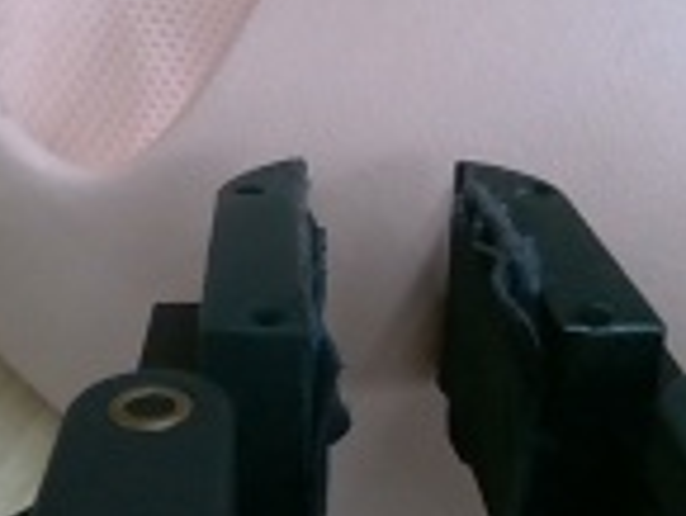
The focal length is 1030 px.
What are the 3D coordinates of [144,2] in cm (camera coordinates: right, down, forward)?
(-2.9, -3.7, 14.7)

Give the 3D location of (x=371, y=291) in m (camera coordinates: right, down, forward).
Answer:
(0.003, 0.003, 0.100)

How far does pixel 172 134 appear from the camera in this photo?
0.114 meters

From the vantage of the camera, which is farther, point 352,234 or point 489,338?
point 352,234

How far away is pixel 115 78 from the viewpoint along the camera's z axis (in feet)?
0.465

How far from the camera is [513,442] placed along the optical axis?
81 mm

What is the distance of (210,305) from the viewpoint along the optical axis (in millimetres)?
77

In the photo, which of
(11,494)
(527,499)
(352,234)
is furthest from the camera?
(11,494)

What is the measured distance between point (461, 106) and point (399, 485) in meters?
0.042

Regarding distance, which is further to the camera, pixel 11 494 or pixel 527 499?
pixel 11 494

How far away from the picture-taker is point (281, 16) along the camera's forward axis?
116mm

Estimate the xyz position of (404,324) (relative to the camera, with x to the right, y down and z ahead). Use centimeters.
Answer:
(0.6, 0.6, 10.0)

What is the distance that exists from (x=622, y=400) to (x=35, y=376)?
0.082 metres

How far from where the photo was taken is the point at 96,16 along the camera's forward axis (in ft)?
0.472

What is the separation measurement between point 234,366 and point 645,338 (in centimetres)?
2.9

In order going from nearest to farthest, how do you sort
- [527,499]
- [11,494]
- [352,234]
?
[527,499], [352,234], [11,494]

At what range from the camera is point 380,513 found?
0.121 meters

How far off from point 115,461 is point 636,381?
0.037 meters

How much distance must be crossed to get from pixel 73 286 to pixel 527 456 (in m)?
0.062

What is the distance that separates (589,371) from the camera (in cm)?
7.5

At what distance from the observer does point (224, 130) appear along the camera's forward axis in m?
0.114

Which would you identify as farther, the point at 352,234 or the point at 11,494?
the point at 11,494
